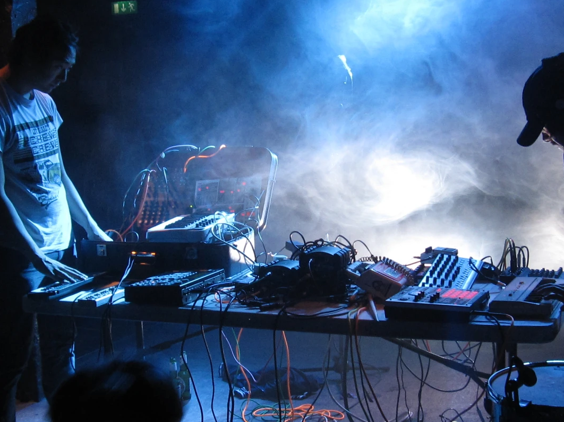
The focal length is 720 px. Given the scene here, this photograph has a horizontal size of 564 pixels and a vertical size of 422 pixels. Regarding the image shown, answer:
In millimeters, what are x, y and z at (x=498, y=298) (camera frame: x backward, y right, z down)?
(-2569, 771, 314)

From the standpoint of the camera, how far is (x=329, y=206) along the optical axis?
7547 mm

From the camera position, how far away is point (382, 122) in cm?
761

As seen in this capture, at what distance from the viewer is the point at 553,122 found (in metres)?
2.53

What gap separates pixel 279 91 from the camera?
7.59m

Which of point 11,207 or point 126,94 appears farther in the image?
point 126,94

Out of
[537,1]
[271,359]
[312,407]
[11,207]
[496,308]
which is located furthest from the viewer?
[537,1]

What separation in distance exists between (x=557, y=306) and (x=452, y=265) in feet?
2.28

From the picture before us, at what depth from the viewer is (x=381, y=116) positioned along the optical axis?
25.0 feet

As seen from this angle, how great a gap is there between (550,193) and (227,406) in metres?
4.45

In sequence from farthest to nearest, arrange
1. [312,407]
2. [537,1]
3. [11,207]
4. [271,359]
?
1. [537,1]
2. [271,359]
3. [312,407]
4. [11,207]

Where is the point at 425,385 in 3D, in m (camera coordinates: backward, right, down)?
(-4.98, 1.00, 1.22)

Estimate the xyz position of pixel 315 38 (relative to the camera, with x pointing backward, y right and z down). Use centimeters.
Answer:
(-757, 35, -179)

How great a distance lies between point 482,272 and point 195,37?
16.9ft

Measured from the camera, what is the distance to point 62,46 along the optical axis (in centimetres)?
326

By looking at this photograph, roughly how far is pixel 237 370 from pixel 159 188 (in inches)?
65.2

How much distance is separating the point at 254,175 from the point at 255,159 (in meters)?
0.21

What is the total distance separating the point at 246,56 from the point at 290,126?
86 centimetres

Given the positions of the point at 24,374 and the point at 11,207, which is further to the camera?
the point at 24,374

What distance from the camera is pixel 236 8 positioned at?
24.8 feet

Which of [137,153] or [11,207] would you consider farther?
[137,153]

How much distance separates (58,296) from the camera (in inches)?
126

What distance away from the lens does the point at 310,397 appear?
15.7ft
